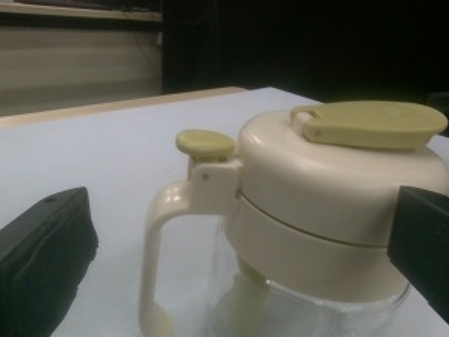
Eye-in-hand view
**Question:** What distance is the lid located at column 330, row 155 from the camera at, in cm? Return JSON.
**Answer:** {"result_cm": 10.8}

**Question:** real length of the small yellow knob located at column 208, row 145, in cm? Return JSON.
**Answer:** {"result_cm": 2.1}

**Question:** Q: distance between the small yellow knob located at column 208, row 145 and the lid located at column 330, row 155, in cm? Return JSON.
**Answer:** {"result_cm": 4.1}

